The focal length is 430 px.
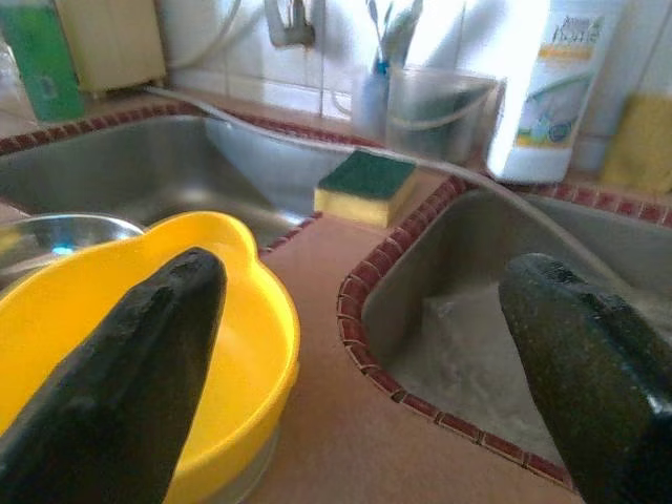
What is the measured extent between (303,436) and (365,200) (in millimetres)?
203

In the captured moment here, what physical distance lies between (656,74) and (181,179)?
616 millimetres

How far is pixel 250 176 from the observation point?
24.77 inches

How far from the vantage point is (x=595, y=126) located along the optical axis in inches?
17.49

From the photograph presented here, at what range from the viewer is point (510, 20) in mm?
447

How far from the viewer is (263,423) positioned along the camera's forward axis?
12.6cm

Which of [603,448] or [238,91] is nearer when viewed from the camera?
[603,448]

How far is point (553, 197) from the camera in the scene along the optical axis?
41.8 centimetres

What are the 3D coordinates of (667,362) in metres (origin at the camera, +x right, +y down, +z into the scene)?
(0.049, 0.017, 0.062)

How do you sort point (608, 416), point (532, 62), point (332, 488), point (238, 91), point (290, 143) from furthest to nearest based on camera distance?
point (238, 91), point (290, 143), point (532, 62), point (332, 488), point (608, 416)

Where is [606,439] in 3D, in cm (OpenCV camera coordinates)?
(4.2, 3.0, 6.5)

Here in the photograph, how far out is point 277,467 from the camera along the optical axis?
0.169m

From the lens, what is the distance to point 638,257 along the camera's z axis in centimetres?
39.7

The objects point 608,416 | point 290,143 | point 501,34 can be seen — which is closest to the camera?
point 608,416

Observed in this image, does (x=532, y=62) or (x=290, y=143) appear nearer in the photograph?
(x=532, y=62)

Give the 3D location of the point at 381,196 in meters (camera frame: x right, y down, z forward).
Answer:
(0.036, -0.040, 0.339)

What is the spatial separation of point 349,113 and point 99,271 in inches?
19.06

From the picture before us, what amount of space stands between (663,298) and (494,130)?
0.225 m

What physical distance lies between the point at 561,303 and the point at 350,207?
0.900ft

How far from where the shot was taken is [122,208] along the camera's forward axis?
24.43 inches

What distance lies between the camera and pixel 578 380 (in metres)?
0.071

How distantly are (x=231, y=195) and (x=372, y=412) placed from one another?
52.7cm

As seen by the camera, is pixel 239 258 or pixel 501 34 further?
pixel 501 34
